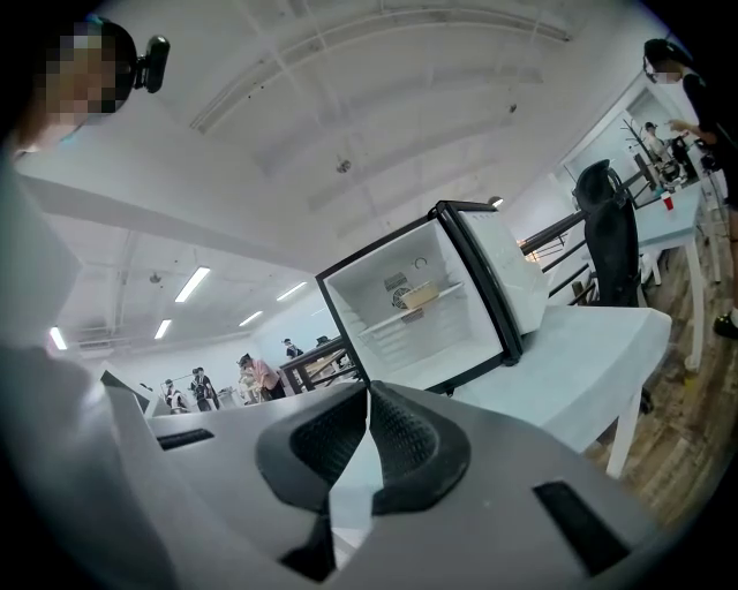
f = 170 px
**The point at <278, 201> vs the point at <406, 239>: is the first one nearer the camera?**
Nope

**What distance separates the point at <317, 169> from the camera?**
About 7.3 feet

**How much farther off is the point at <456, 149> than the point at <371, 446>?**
About 7.7 feet

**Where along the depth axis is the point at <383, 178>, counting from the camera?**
About 9.6 feet

